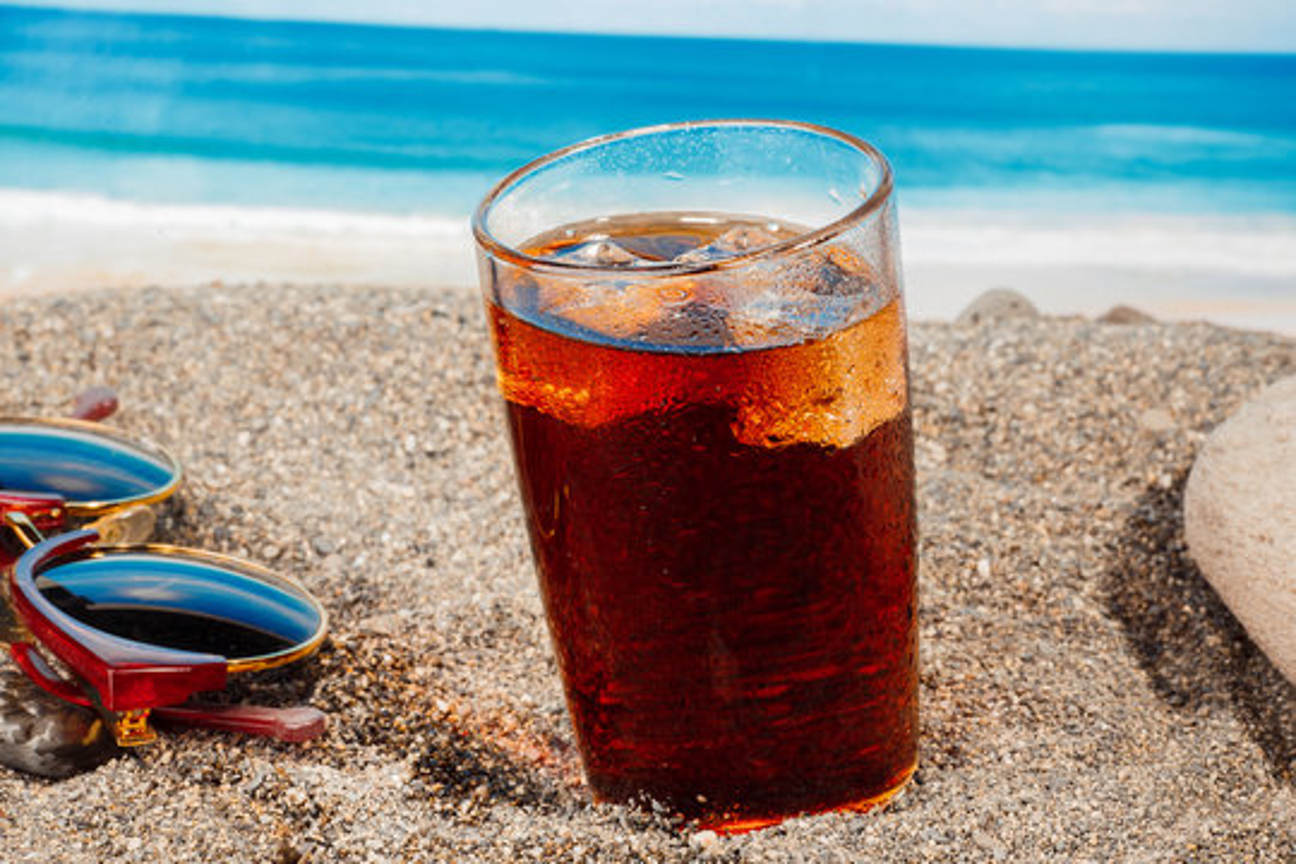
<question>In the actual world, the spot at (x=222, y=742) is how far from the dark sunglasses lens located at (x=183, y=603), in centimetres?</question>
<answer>3.5</answer>
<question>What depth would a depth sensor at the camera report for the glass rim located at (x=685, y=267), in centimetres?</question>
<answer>34.4</answer>
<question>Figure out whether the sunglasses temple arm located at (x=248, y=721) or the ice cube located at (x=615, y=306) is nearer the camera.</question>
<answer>ice cube</answer>
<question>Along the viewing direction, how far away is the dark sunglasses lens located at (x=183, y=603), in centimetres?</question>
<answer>44.1</answer>
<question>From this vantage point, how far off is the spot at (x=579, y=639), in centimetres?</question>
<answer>38.9</answer>
